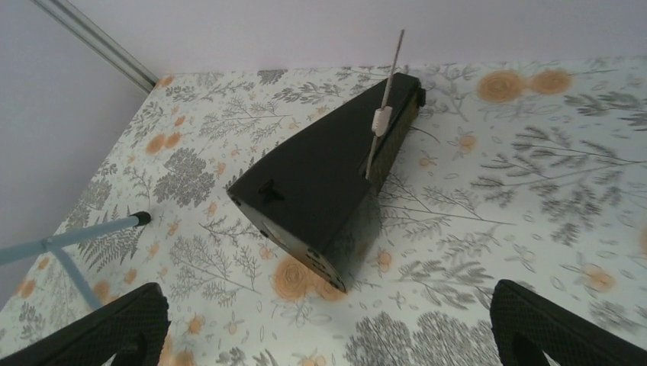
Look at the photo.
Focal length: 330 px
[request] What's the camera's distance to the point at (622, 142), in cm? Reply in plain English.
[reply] Its depth is about 24.3 centimeters.
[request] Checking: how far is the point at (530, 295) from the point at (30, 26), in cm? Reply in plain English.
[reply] I'd say 73.5 centimeters.
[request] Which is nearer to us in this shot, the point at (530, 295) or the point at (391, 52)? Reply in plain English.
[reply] The point at (530, 295) is in front.
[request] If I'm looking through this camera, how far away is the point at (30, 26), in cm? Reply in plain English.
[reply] About 51.8 centimeters from the camera.
